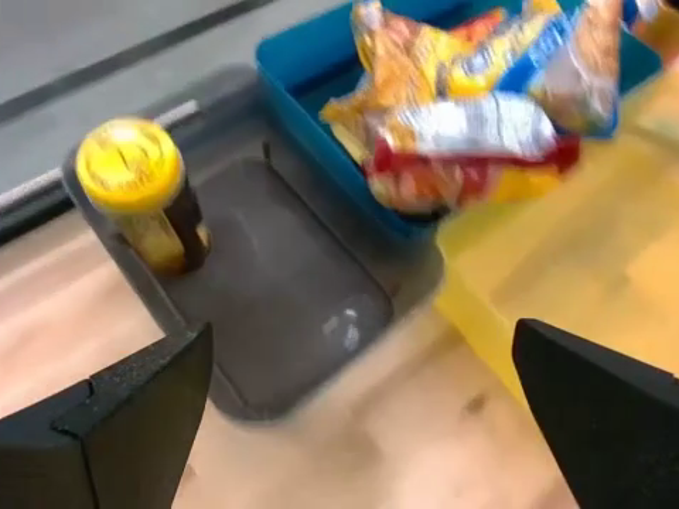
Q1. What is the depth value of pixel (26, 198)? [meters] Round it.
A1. 0.32 m

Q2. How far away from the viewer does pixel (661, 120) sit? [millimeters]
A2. 407 mm

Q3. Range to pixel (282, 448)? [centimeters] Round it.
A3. 27 cm

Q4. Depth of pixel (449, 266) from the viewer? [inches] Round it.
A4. 13 in

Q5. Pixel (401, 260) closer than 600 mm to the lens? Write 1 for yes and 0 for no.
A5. 1

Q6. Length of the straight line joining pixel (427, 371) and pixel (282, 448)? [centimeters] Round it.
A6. 10 cm

